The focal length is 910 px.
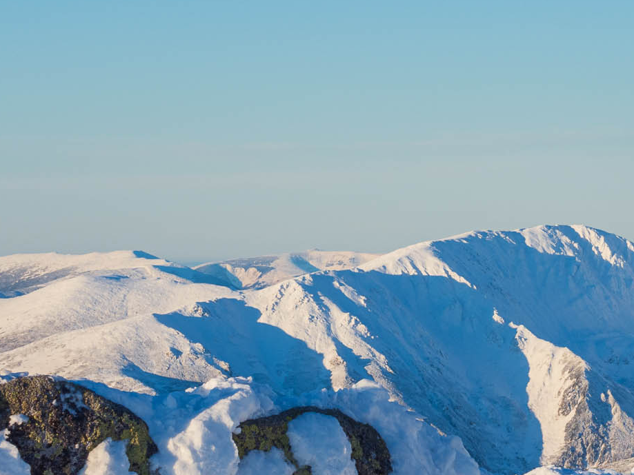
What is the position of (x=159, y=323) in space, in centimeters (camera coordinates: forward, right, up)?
(4163, -693, -388)

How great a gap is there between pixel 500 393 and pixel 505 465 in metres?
9.86

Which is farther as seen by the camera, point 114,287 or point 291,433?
point 114,287

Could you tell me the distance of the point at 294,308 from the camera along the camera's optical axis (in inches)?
1914

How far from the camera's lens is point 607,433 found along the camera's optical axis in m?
49.3

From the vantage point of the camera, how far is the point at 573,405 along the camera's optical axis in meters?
51.4

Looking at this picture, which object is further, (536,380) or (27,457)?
(536,380)

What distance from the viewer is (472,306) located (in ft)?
218

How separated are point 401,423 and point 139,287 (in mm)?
55364

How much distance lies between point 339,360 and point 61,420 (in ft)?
135

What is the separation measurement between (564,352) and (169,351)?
92.1 ft

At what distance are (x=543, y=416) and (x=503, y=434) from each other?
2.86 metres

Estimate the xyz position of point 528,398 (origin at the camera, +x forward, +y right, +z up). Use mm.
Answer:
(55556, 13175, -10111)

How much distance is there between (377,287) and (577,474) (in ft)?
175

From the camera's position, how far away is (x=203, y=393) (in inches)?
169

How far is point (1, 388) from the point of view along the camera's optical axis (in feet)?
12.6

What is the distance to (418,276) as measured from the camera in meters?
69.0

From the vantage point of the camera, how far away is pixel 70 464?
375 cm

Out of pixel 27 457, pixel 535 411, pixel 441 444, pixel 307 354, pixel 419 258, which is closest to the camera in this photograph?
pixel 27 457

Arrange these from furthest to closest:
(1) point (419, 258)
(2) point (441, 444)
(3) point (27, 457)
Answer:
(1) point (419, 258) → (2) point (441, 444) → (3) point (27, 457)

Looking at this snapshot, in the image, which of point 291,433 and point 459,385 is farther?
point 459,385

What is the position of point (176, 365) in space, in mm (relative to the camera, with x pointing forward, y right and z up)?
(37979, -5654, -5274)

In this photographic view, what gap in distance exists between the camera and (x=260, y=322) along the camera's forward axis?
4710cm
